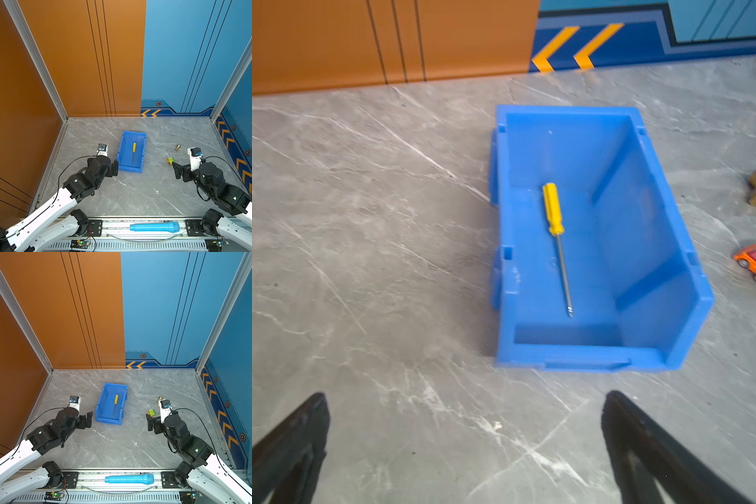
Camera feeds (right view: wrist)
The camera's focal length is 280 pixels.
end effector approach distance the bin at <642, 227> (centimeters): 19
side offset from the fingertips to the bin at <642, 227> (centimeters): right: 17
